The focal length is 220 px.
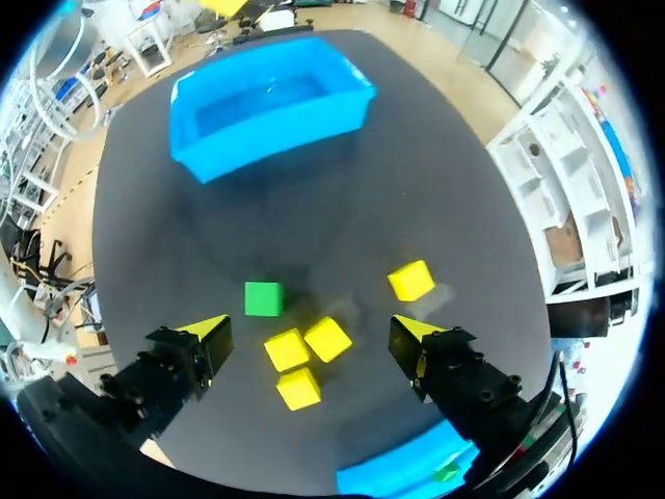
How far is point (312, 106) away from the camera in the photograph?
190mm

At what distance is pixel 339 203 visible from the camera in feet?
0.763

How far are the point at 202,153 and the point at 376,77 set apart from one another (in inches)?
12.18

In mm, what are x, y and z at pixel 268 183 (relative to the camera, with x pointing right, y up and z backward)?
(-57, 67, -238)

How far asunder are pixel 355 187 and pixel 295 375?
0.668ft

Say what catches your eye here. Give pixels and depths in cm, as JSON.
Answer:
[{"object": "green cube", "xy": [263, 298], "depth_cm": 17.9}]

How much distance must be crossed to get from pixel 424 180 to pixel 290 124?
170mm

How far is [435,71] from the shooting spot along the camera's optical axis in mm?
1265

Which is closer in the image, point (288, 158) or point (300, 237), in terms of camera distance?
point (300, 237)

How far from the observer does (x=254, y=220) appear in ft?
0.747

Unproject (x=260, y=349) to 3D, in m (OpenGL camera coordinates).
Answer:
(-0.059, -0.107, -0.196)

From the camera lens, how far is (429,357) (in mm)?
64

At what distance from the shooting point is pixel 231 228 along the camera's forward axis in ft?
0.742

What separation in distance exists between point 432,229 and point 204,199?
269mm

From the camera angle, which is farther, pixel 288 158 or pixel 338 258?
pixel 288 158

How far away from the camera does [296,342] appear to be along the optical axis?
0.555ft

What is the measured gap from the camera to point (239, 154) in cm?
21.9

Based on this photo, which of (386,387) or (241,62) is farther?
(241,62)
